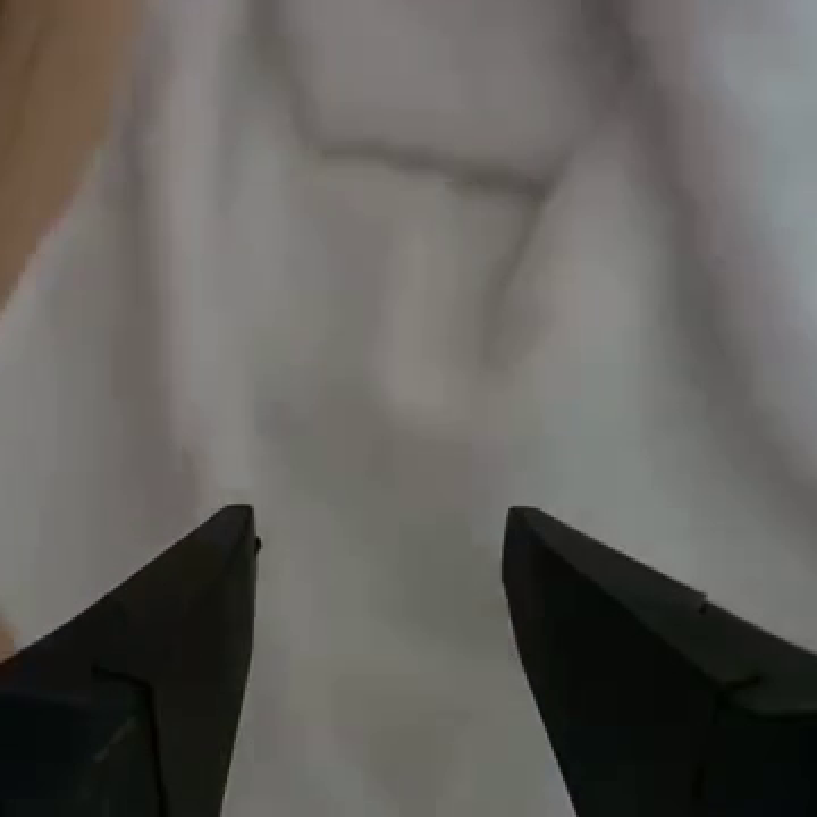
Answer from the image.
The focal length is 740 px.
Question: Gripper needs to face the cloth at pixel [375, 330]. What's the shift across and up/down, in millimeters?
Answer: 0 mm to the left and 15 mm up

